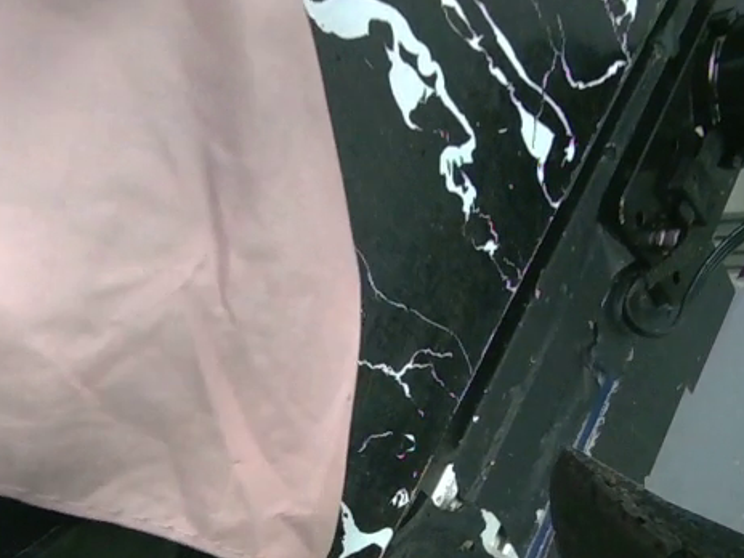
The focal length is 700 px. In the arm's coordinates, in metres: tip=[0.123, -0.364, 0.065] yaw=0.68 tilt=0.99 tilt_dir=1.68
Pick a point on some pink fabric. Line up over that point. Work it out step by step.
Pink fabric: at (34, 268)
Where the gripper would land: (248, 431)
Error right in the picture ≈ -0.056 m
Error up in the picture ≈ 0.040 m
Picture right, in the arm's axes = (cos(yaw), sin(yaw)) = (cos(0.68), sin(0.68)) = (0.778, 0.629)
Picture up, in the arm's axes = (-sin(yaw), cos(yaw)) = (-0.629, 0.778)
Move = error right * picture right + error up * picture up = -0.056 * (0.778, 0.629) + 0.040 * (-0.629, 0.778) = (-0.069, -0.004) m
Goal = tip + move = (0.123, -0.364) + (-0.069, -0.004) = (0.054, -0.368) m
Distance to move = sqrt((-0.069)^2 + (-0.004)^2) = 0.069 m
Lined up to begin with (within 0.02 m)? 0.069 >= 0.02, so no
